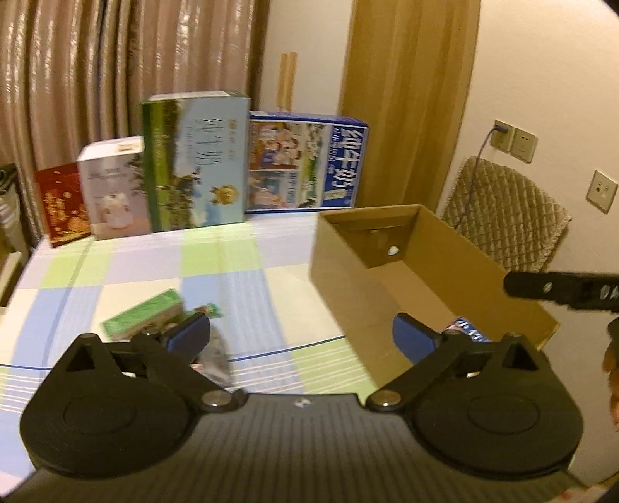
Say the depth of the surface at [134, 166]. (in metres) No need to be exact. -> 0.46
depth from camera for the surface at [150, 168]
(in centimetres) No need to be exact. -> 48
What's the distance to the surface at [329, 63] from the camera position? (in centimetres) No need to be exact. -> 69
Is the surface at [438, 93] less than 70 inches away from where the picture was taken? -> yep
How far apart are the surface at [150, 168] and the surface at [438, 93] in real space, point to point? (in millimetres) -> 848
